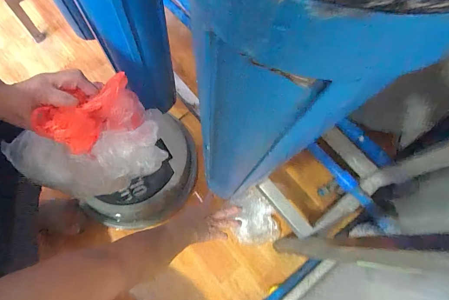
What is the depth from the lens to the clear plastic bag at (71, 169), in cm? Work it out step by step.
Edge pixels: (15, 168), (167, 152)
True span across the line of sight ~ 23.8 cm
Span in the image = sqrt((167 - 15)**2 + (168 - 152)**2) = 153 px
Focal length ~ 280 px
Distance = focal length * true span / span in the image = 280 * 23.8 / 153 = 43.6 cm
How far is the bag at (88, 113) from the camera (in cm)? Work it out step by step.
Edge pixels: (41, 135), (133, 92)
True span across the line of sight ~ 13.4 cm
Span in the image = sqrt((133 - 41)**2 + (135 - 92)**2) = 102 px
Distance = focal length * true span / span in the image = 280 * 13.4 / 102 = 36.8 cm
